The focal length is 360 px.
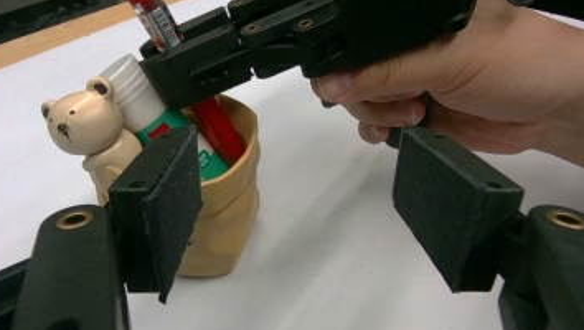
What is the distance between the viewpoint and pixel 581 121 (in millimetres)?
173

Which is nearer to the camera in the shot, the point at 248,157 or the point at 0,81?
the point at 248,157

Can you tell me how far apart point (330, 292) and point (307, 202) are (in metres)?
0.062

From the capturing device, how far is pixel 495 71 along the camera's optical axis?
0.152 m

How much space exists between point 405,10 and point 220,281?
15.4cm

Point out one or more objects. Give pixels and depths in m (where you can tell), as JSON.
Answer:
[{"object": "green label", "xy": [172, 121]}, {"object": "small tan cup-shaped holder", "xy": [230, 210], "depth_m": 0.159}]

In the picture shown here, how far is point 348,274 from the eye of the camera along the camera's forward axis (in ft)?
0.648

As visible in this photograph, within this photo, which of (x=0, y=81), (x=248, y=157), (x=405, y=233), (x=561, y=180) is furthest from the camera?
(x=0, y=81)

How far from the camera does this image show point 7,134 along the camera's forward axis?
264mm

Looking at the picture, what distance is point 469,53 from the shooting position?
14.8cm

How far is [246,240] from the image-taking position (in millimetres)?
194

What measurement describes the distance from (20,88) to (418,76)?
0.335 meters

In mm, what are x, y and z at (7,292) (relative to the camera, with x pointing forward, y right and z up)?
(62, -52, -23)

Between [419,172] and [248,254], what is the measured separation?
12.9 cm

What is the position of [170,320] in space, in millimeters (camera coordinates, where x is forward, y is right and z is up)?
(174, -61, -78)

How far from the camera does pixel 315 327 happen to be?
176mm

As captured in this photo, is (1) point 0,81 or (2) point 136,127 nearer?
(2) point 136,127

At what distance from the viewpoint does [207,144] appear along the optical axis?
0.579 feet
